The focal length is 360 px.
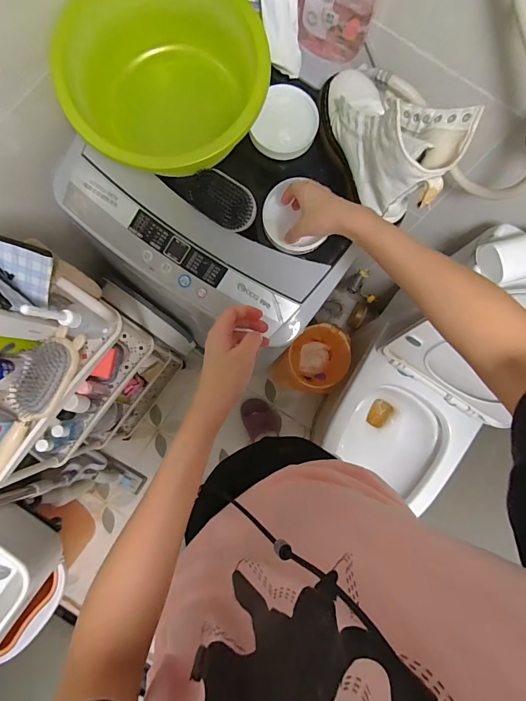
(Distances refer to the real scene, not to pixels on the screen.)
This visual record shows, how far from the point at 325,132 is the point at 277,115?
0.242 feet

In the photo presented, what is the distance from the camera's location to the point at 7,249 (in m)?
0.438

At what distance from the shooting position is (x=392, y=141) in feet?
1.327

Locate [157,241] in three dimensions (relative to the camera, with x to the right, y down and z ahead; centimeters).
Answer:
(-16.3, -16.8, 56.3)

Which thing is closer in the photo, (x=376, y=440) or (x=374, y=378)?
(x=374, y=378)

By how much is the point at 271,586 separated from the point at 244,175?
0.538m

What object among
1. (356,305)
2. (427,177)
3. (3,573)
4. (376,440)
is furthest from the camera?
(356,305)

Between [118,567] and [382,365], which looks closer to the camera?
[118,567]

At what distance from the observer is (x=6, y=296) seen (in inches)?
16.71

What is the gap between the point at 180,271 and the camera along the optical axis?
1.862ft

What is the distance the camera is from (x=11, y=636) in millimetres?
806

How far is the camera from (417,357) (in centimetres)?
88.6

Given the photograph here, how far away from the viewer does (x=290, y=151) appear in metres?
0.555

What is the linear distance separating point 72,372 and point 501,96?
2.449ft

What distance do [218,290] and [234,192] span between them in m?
0.142

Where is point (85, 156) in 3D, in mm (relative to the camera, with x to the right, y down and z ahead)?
(-273, -299, 562)

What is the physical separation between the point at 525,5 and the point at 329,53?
0.895 ft

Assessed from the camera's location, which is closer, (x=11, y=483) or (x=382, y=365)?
(x=11, y=483)

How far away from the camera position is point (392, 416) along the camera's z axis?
1166mm

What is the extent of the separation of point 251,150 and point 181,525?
0.516 meters

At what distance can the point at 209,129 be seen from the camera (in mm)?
593

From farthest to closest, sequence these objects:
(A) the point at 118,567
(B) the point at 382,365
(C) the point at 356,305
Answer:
(C) the point at 356,305 > (B) the point at 382,365 > (A) the point at 118,567

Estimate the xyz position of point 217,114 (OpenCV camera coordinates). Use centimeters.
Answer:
(-7.2, -37.4, 57.8)
